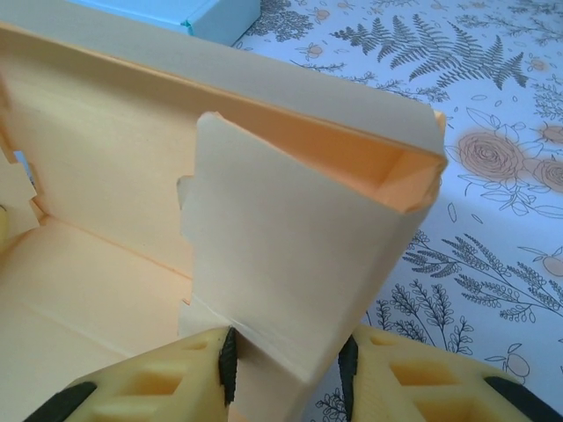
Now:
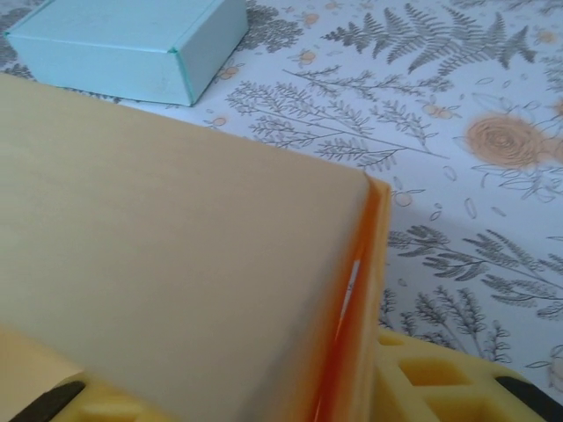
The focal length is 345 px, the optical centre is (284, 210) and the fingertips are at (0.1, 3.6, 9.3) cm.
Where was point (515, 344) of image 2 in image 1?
[477, 338]
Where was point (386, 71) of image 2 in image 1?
[388, 75]
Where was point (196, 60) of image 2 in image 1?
[208, 36]
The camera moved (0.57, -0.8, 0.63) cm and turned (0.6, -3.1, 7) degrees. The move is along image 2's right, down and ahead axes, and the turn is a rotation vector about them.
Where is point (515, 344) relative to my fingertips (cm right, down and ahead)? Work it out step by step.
Same point in image 1: (477, 338)
Lens distortion: small
Without the rotation = (477, 338) rotated by (-0.6, 3.1, -7) degrees = (518, 320)
Disparity in y = 320 − 344 = -24 px
Pixels from centre = 320 − 210 = 110 px
Depth = (focal length × move down − pixels from centre × move ahead) / disparity = (345 × (-0.8) − 110 × 0.63) / (-24) = (-276 − 69.3) / (-24) = -345.3 / (-24) = 14.4 cm
Right of the camera ≈ 9.8 cm
Down from the camera ≈ 5.7 cm
Offset = (right, down, depth) − fingertips = (9.8, 5.7, 14.4) − (0.1, 3.6, 9.3) = (9.7, 2.1, 5.1) cm
Between the fingers? no
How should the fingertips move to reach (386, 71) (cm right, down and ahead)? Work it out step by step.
Same point in image 1: (388, 75)
Lens distortion: small
Without the rotation = (388, 75) rotated by (-0.6, 3.1, -7) degrees = (391, 64)
Disparity in y = 64 − 71 = -7 px, too small to triangulate
Estimated depth ≈ 25.2 cm
Right of the camera ≈ 7.6 cm
Down from the camera ≈ -10.3 cm
Offset = (right, down, depth) − fingertips = (7.6, -10.3, 25.2) − (0.1, 3.6, 9.3) = (7.5, -13.9, 15.9) cm
Between the fingers? no
